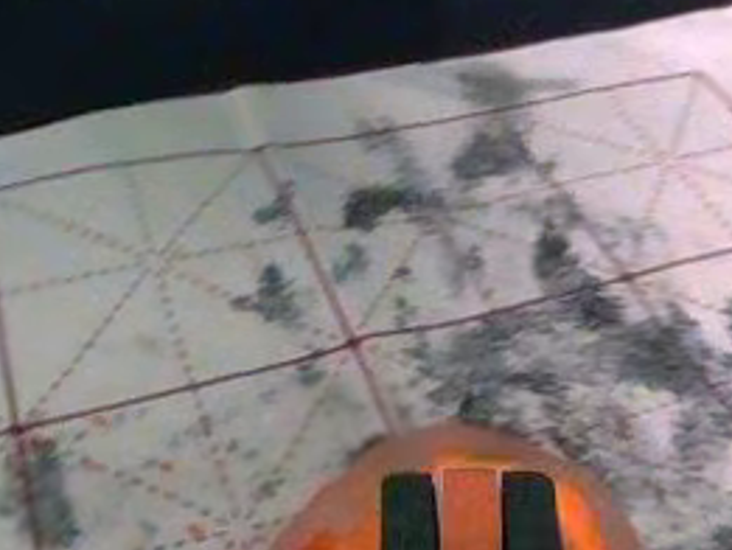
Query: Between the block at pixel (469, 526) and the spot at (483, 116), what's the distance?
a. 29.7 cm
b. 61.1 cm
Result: a
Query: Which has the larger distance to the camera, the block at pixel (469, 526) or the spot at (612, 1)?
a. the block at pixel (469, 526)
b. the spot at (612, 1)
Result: b
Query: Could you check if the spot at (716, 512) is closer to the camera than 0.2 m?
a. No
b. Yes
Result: a
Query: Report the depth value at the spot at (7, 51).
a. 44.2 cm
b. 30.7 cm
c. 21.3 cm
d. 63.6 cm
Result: a
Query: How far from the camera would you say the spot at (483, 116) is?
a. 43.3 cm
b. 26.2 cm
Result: a
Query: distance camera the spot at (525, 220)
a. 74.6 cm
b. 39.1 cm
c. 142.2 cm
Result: b
